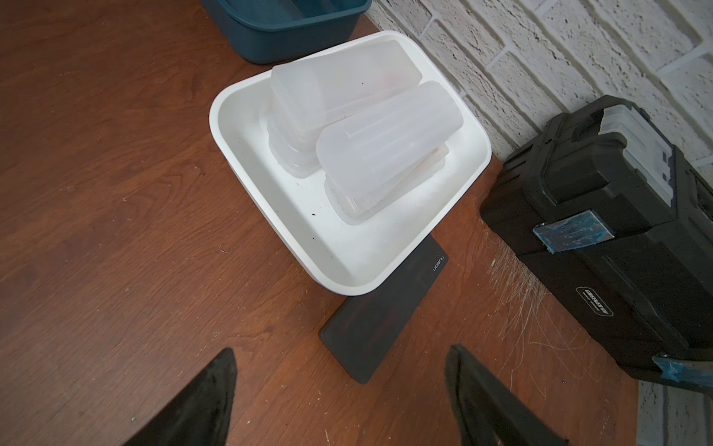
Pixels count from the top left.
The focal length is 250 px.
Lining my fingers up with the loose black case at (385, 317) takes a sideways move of five centimetres to the right.
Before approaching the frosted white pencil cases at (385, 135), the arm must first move four centimetres to the right and four centimetres up.
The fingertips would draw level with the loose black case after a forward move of fifteen centimetres.
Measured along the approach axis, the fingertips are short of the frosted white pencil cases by twenty-three centimetres.
